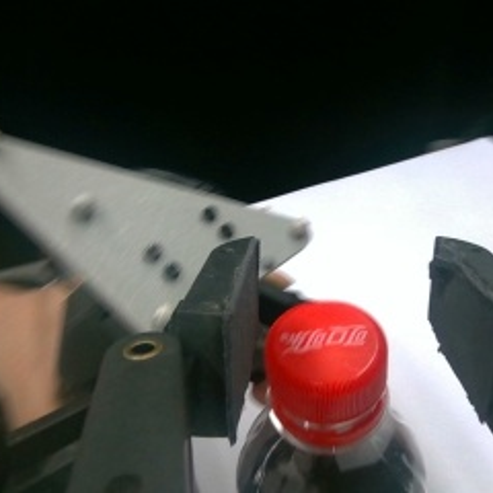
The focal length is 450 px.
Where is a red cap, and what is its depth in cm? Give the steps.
Pixel: (325, 352)
Edges: (268, 374), (385, 374)
Apparent span = 385 - 268 = 117 px
Actual span ≈ 2.3 cm
Depth = focal length · actual span / apparent span = 450 · 2.3 / 117 = 8.8 cm
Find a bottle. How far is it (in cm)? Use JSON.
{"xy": [337, 434], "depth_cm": 8.7}
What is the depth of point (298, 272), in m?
0.433
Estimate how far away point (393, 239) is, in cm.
46.5
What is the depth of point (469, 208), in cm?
50.1
